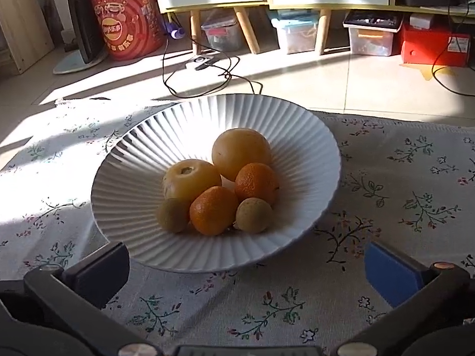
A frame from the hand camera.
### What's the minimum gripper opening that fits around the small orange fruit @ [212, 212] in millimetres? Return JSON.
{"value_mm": 37}

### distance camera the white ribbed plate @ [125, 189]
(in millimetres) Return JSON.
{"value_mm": 310}

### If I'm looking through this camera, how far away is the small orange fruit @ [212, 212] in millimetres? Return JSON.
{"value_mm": 259}

